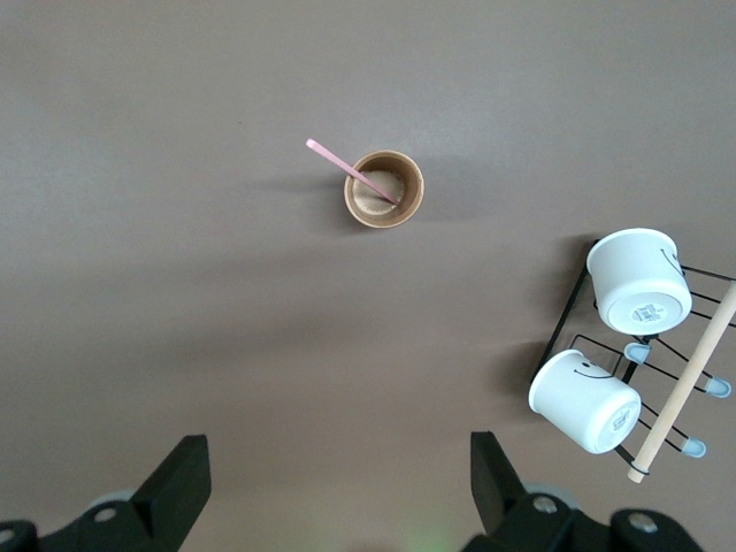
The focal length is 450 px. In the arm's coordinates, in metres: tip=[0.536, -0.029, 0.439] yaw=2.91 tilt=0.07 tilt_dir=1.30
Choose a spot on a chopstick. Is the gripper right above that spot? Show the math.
Chopstick: pixel (351, 173)
Where the gripper would land: (360, 262)
Gap right in the image ≈ -0.005 m
Gap up in the image ≈ 0.110 m
Image right, in the arm's axes = (cos(yaw), sin(yaw)) = (cos(2.91), sin(2.91)) = (-0.973, 0.230)
Image up, in the arm's axes = (-sin(yaw), cos(yaw)) = (-0.230, -0.973)
Move = gap right × image right + gap up × image up = -0.005 × (-0.973, 0.230) + 0.110 × (-0.230, -0.973) = (-0.020, -0.108) m
New position = tip + move = (0.536, -0.029) + (-0.020, -0.108) = (0.516, -0.137) m
Distance to move = √((-0.020)² + (-0.108)²) = 0.110 m
Lined up (within 0.02 m)? 0.110 ≥ 0.02, so no
